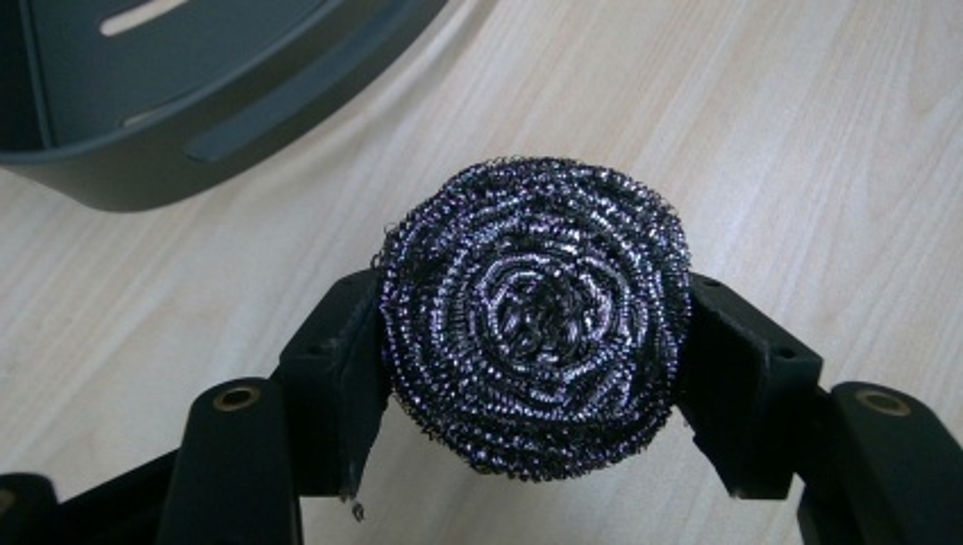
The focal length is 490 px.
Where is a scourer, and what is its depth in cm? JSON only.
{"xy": [532, 264], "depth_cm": 7.2}
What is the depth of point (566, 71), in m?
0.17
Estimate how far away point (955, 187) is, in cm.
16.9
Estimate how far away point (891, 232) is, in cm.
16.5
